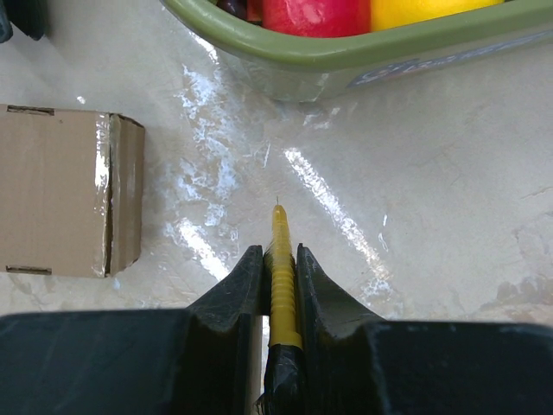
### How much left-right adjustment before the fingers are lined up with the box near column 72, row 164?
13.7 cm left

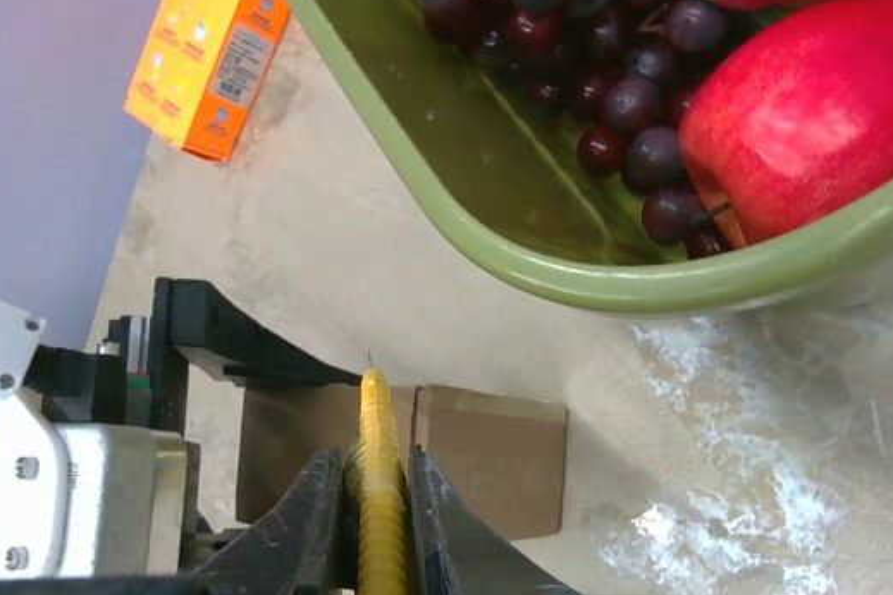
### How much left-right adjustment before the fingers are lined up with the box near column 222, row 14?
10.9 cm left

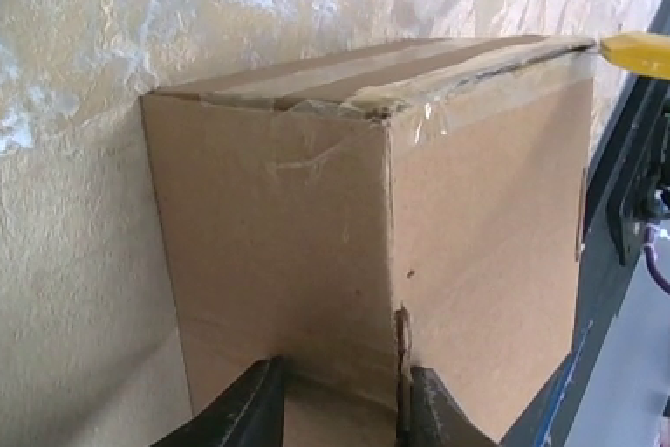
### How much left-right adjustment before the fingers are lined up with the box near column 370, row 206?
0.7 cm right

